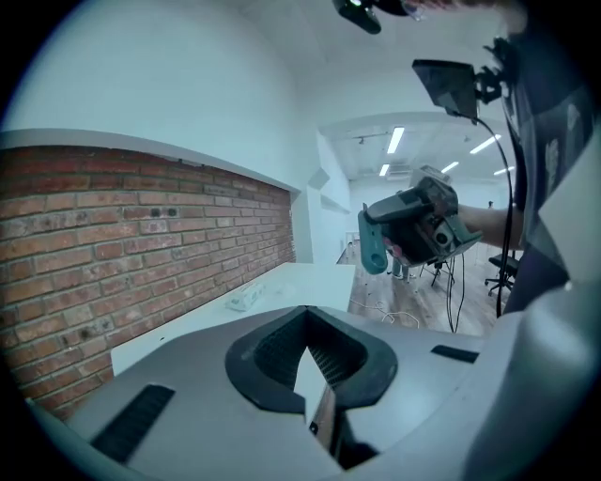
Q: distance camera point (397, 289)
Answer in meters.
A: 1.86 m.
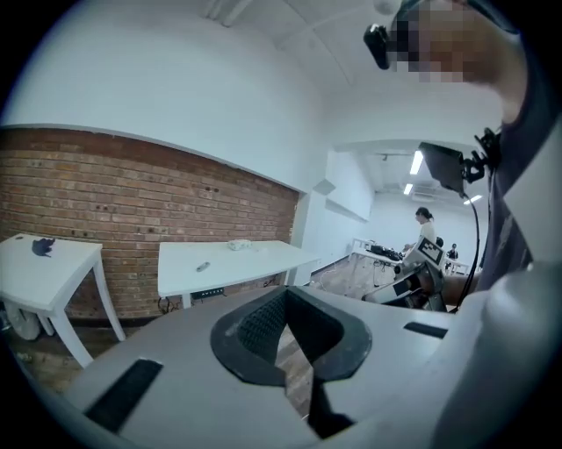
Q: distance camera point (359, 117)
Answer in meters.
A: 1.25 m.
